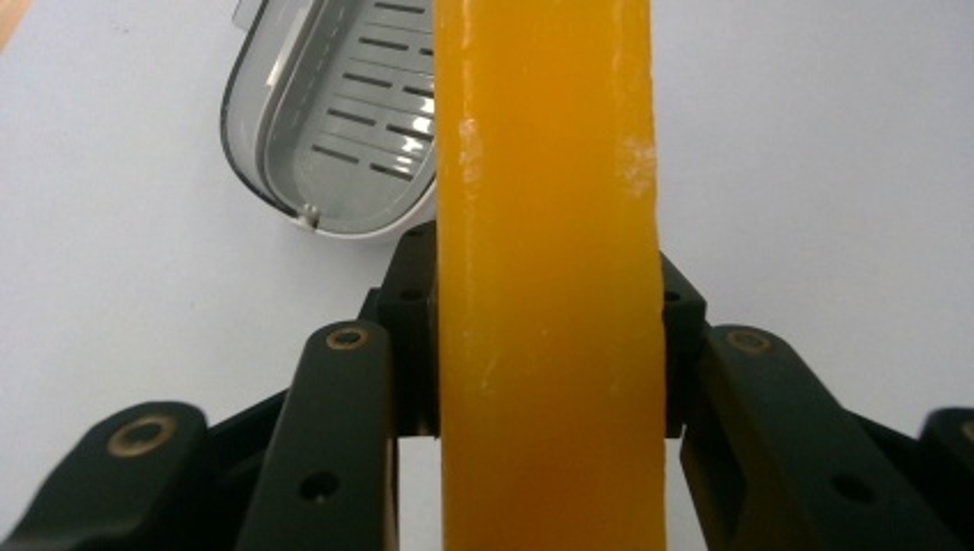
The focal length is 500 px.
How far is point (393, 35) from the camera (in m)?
0.199
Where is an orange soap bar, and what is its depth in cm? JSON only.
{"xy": [552, 363], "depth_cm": 7.3}
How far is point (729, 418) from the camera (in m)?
0.066
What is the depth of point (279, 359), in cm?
22.7
